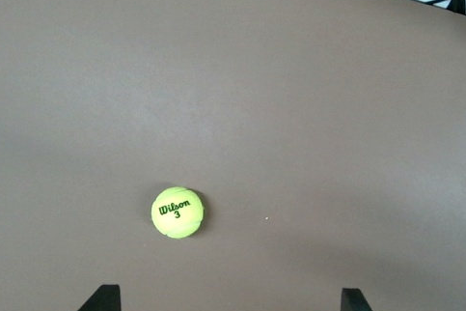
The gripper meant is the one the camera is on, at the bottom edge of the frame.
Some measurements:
### How much farther forward along the gripper's pointing direction is the yellow-green tennis ball at <178, 212> than the fingertips, in centimeters? Format: JSON
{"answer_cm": 31.9}

### Is the yellow-green tennis ball at <178, 212> sitting left or right of the fingertips? Format: JSON
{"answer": "left"}

